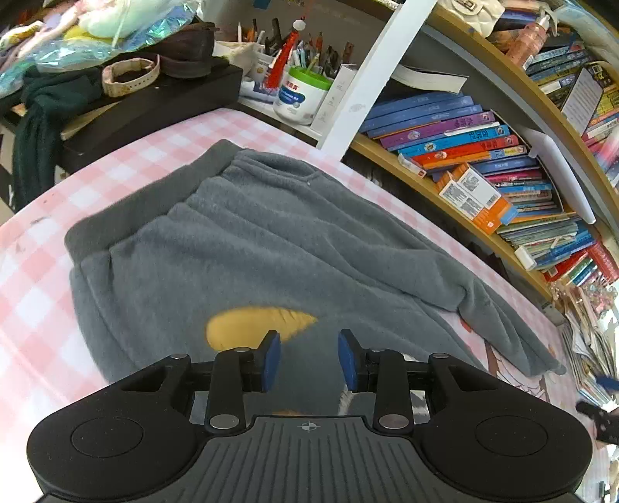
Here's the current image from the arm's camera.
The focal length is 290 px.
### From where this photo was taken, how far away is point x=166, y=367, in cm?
8.3 cm

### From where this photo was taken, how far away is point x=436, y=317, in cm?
28.1 cm

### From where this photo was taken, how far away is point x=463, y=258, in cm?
45.3 cm

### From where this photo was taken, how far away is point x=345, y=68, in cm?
42.6 cm

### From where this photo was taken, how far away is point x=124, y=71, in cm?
29.1 cm

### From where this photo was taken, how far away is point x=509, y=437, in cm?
4.6 cm

